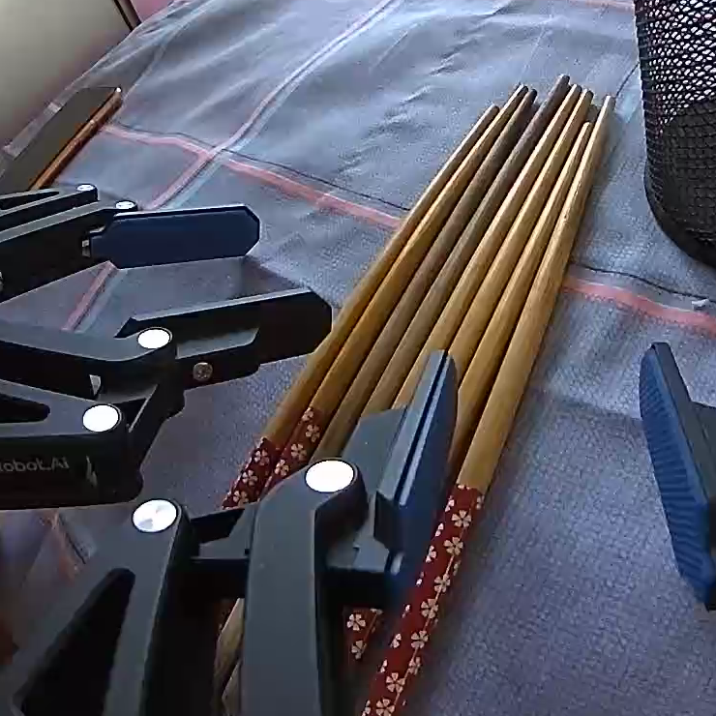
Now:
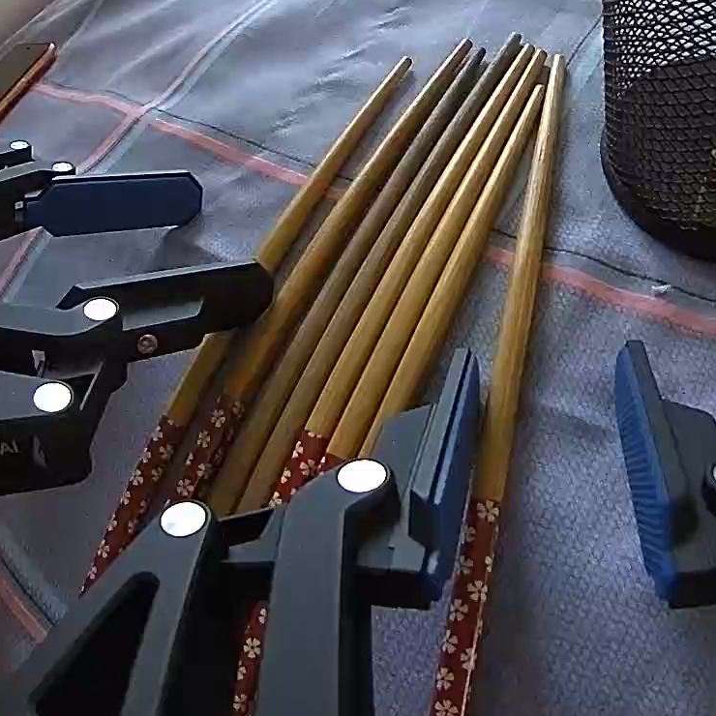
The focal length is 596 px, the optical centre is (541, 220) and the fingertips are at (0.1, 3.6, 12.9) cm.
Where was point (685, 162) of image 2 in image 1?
out of view
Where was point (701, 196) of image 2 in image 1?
out of view
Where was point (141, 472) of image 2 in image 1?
[239, 491]
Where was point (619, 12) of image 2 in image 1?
[652, 56]
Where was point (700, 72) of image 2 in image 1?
out of view
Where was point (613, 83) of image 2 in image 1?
[652, 120]
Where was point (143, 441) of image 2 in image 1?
[244, 462]
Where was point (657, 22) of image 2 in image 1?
[685, 66]
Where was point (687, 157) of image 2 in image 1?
out of view
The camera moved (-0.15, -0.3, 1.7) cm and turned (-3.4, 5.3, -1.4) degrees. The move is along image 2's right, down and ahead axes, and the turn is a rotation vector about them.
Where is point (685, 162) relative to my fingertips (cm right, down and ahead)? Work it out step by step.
Match in image 1: out of view, so can't triangulate
Depth: about 13.1 cm
Right of the camera = (x - centre x) * depth / focal length = (685 - 541) * 13.1 / 596 = 3.2 cm
Down from the camera = (y - centre y) * depth / focal length = (162 - 220) * 13.1 / 596 = -1.3 cm
Offset = (right, down, depth) - fingertips = (3.2, -1.3, 13.1) - (0.1, 3.6, 12.9) = (3.1, -4.9, 0.2) cm
Is that point where the fingertips would close? no
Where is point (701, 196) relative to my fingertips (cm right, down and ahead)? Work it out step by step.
Match in image 1: out of view, so can't triangulate
Depth: about 13.6 cm
Right of the camera = (x - centre x) * depth / focal length = (701 - 541) * 13.6 / 596 = 3.7 cm
Down from the camera = (y - centre y) * depth / focal length = (196 - 220) * 13.6 / 596 = -0.5 cm
Offset = (right, down, depth) - fingertips = (3.7, -0.5, 13.6) - (0.1, 3.6, 12.9) = (3.6, -4.1, 0.7) cm
Is that point where the fingertips would close? no
